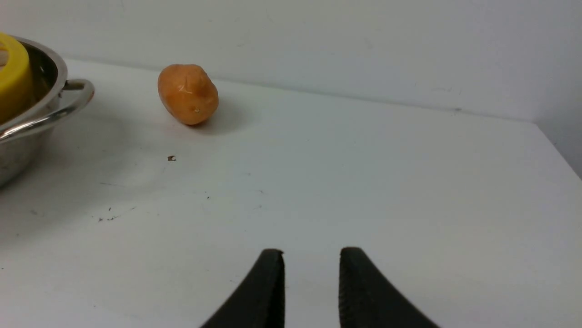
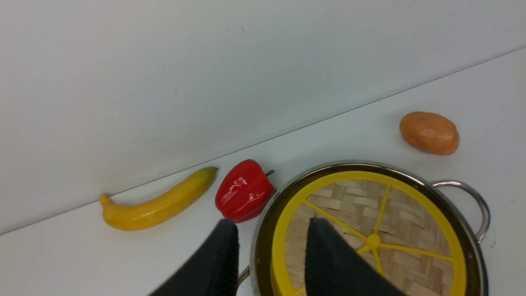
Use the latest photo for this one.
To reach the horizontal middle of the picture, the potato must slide left.
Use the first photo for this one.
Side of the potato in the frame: left.
